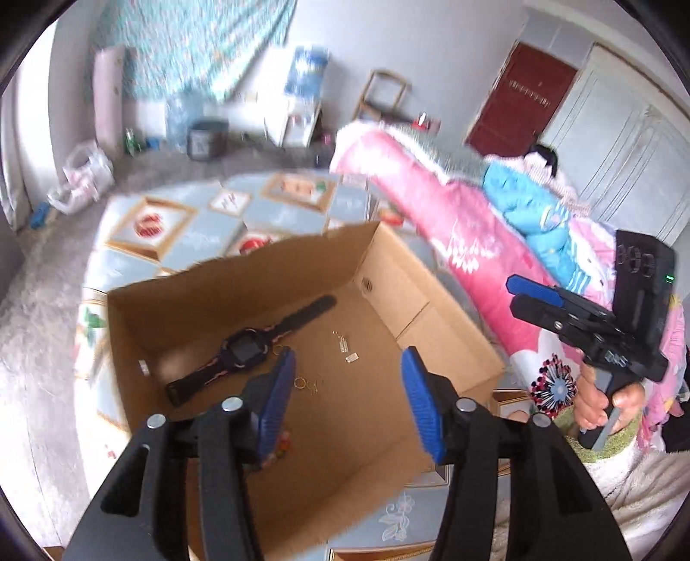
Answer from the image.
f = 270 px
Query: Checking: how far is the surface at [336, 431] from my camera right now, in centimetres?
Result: roughly 25.1 cm
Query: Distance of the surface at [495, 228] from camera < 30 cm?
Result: nope
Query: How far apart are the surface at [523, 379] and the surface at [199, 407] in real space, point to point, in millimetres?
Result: roughly 502 mm
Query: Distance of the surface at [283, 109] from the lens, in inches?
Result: roughly 57.1 in
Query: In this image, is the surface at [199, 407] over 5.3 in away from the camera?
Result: yep
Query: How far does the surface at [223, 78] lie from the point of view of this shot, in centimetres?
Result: roughly 115.8 cm
